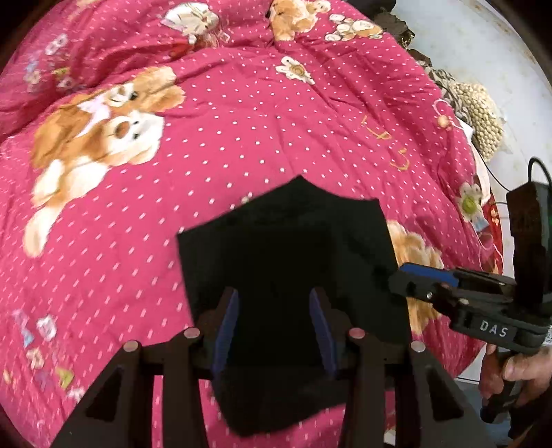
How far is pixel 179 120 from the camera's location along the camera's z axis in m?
0.188

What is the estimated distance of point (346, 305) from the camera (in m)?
0.183

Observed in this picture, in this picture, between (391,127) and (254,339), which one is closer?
(254,339)

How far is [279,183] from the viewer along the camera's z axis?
0.644 feet

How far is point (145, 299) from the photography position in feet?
0.509

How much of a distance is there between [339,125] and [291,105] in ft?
0.220

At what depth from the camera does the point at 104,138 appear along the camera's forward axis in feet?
0.530

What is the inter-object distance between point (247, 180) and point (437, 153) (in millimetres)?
329

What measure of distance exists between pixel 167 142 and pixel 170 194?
6.1 centimetres

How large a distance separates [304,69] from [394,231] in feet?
0.861

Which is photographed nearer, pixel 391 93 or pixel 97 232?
pixel 97 232

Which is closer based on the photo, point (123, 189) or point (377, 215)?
point (123, 189)

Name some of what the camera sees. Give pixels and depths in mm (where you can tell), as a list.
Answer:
- cable (529, 173)
- pink quilt (276, 138): 211 mm
- black pants (286, 247): 181 mm
- beaded cushion (483, 113)

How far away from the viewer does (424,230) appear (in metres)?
0.257

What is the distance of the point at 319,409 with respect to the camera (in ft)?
0.506

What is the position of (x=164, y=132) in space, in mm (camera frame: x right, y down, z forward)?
(-115, -110, 184)

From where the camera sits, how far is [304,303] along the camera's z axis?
6.95 inches

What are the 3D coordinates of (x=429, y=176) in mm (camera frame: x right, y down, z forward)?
(256, -98, 270)
